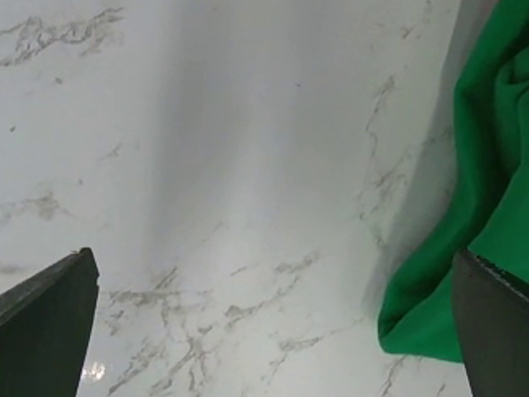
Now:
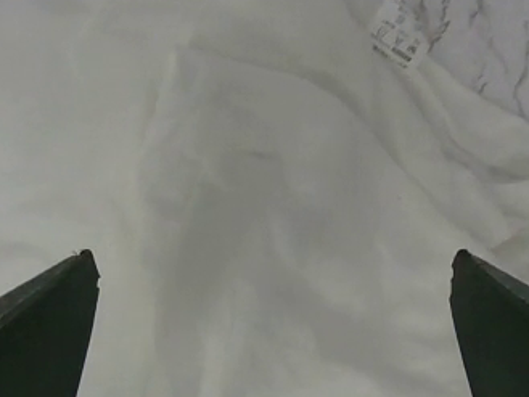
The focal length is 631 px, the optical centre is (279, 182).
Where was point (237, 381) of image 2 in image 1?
out of view
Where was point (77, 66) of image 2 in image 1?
out of view
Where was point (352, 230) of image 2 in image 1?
out of view
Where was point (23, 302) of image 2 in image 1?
on the gripper
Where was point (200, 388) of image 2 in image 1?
out of view
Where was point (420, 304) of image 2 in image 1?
out of view
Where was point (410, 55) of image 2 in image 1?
out of view
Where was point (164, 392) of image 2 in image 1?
out of view
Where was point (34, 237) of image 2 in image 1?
out of view
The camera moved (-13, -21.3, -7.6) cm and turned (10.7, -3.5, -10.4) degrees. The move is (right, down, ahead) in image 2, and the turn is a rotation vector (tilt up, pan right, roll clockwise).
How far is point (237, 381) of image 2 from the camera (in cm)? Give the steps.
In image 1: out of view, so can't triangulate
Estimated depth ≈ 24.5 cm
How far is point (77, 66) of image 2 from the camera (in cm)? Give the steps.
In image 1: out of view, so can't triangulate
Estimated depth ≈ 22.0 cm
